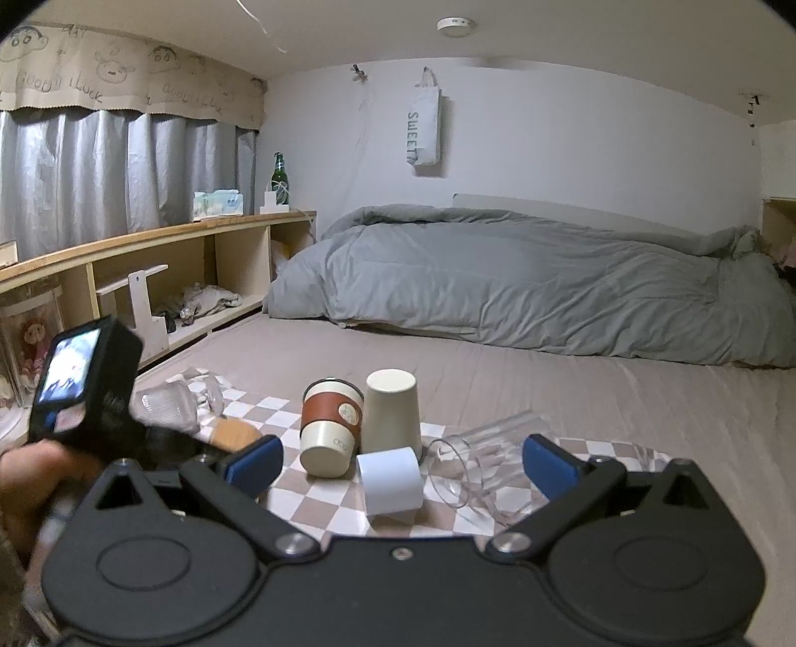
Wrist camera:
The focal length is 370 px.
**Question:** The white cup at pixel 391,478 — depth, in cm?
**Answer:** 32.5 cm.

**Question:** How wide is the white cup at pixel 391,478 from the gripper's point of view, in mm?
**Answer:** 55 mm.

